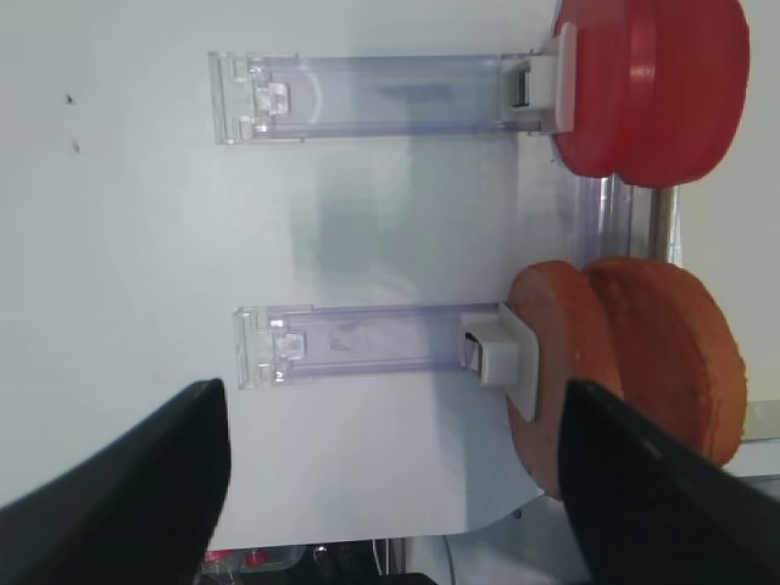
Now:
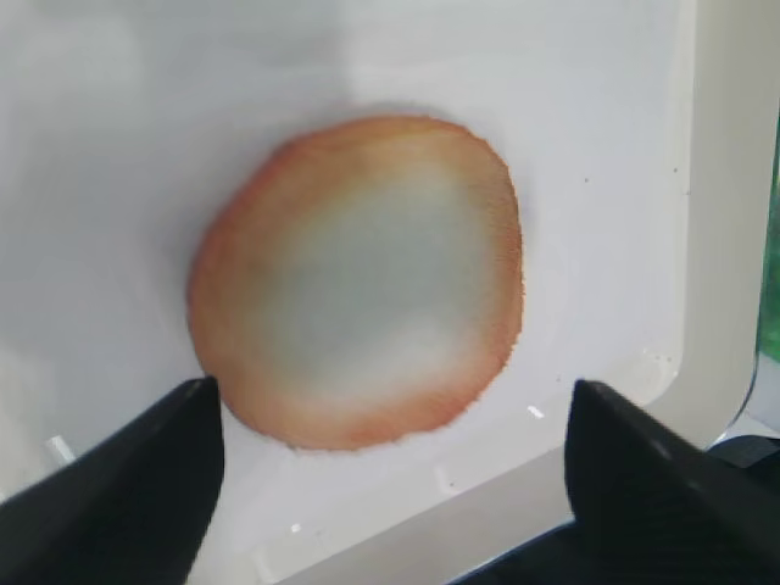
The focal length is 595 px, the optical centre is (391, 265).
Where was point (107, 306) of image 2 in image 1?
[752, 187]
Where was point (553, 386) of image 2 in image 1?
out of view
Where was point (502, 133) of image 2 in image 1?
out of view
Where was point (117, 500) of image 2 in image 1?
on the gripper
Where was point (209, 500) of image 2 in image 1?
on the gripper
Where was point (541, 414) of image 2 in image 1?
out of view
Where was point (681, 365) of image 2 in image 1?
out of view
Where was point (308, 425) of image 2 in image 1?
out of view
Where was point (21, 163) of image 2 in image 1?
[754, 107]
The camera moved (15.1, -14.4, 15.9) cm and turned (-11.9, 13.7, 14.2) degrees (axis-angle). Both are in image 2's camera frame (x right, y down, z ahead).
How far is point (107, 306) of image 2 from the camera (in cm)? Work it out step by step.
Match in image 1: (752, 187)
Lens distortion: small
With the camera's turn undone = (752, 187) rotated by (11.9, -13.7, -14.2) degrees = (553, 4)
Parallax in x = 553 - 107 = 446 px
Pixels from centre = 553 - 391 = 162 px
Depth = (focal length × move right - pixels from centre × move ahead) / parallax = (595 × 15.1 - 162 × 15.9) / 446 = (8984.5 - 2575.8) / 446 = 6408.7 / 446 = 14.4 cm
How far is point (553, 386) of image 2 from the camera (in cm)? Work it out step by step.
Match in image 1: out of view, so can't triangulate
Depth by eye ≈ 21.3 cm
